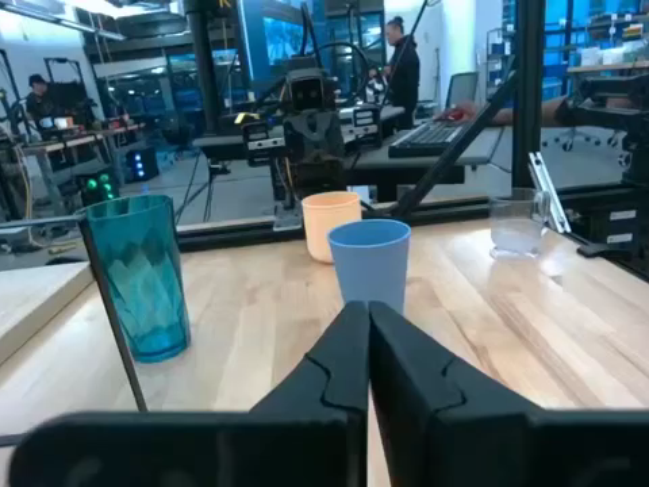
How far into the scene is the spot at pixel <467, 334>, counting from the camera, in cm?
That's 43.2 centimetres.

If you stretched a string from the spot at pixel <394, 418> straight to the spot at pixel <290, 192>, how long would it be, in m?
Around 0.755 metres.

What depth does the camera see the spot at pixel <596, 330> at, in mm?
412 millimetres, roughly.

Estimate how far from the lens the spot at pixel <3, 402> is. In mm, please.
It's roughly 406 millimetres from the lens.

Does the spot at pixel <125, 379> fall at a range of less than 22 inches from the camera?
Yes

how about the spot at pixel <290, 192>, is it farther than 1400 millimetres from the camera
No

